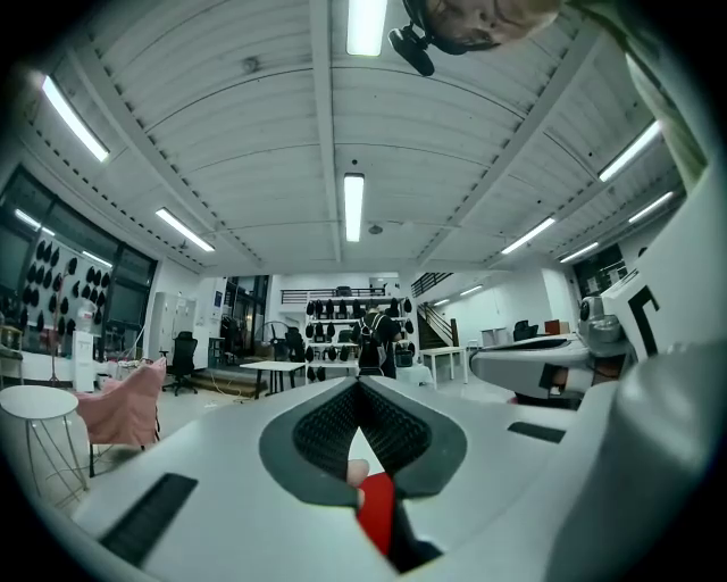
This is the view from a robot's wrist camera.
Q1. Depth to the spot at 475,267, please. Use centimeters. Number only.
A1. 413.6

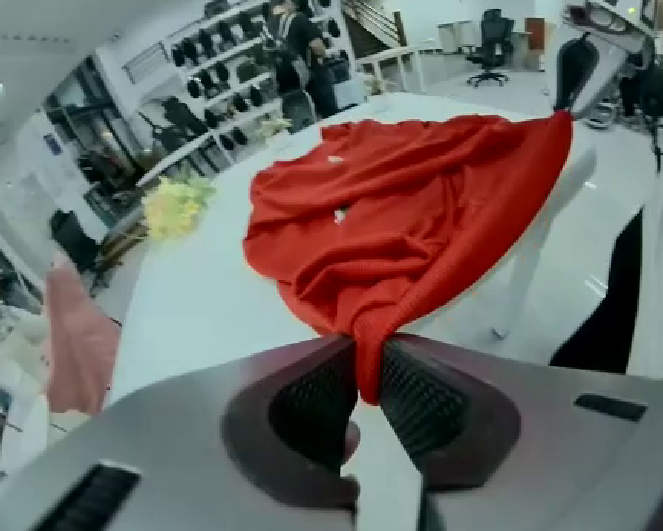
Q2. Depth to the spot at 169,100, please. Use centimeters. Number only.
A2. 255.2

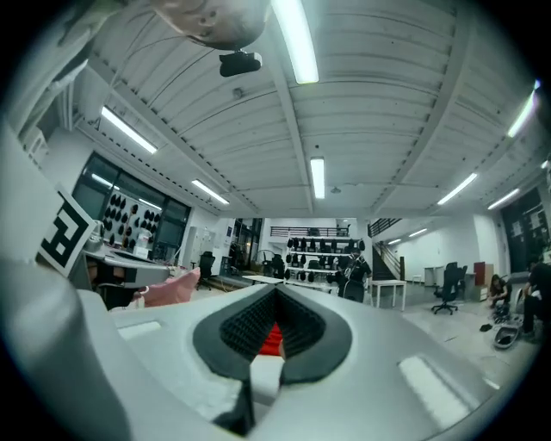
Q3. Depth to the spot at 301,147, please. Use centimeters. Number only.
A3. 171.6

